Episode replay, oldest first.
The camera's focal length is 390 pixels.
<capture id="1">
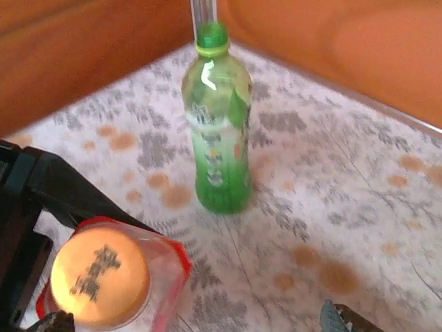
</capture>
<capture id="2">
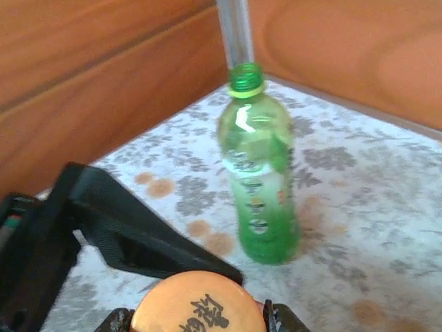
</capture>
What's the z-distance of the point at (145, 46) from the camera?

About 706 millimeters

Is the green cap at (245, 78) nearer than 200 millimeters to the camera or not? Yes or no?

No

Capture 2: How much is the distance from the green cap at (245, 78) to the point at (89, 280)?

About 306 millimeters

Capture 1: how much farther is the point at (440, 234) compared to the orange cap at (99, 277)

About 326 millimeters

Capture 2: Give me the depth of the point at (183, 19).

About 736 millimeters

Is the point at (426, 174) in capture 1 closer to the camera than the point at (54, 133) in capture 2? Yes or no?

Yes

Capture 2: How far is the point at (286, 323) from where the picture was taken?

About 78 millimeters

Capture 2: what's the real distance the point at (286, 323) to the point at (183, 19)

About 728 millimeters

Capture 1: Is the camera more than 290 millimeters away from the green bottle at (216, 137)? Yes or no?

Yes

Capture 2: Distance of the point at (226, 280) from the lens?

About 87 millimeters

